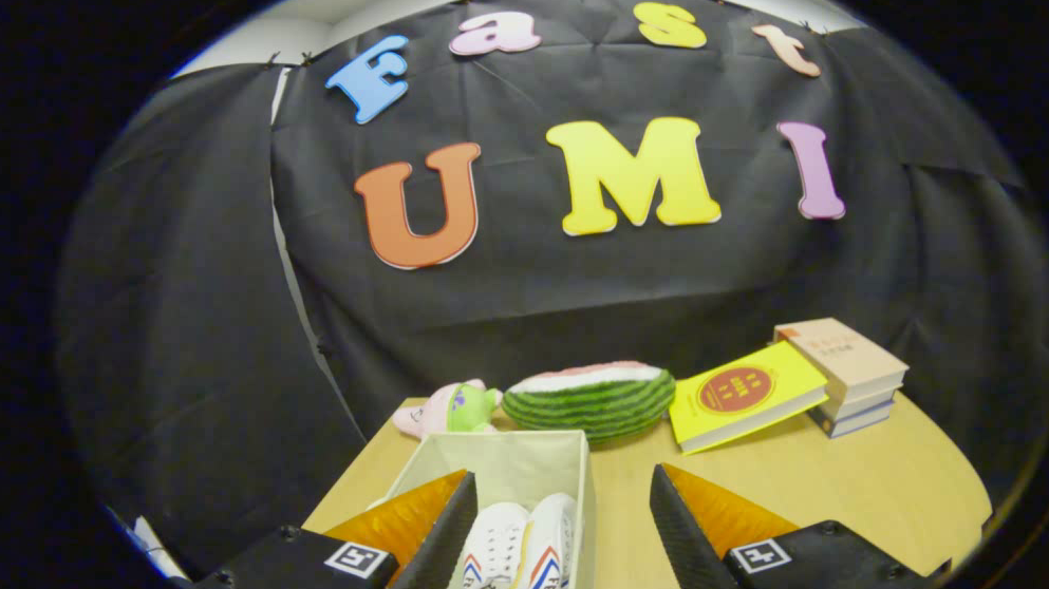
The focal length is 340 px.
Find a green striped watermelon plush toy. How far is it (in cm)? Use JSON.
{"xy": [605, 399], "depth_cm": 49.6}
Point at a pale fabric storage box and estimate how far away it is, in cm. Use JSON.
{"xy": [530, 464], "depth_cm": 34.8}
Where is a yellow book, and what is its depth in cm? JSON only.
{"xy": [755, 391], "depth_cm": 50.2}
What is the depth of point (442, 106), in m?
0.594
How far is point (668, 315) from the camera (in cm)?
75.2
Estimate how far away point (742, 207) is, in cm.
65.1
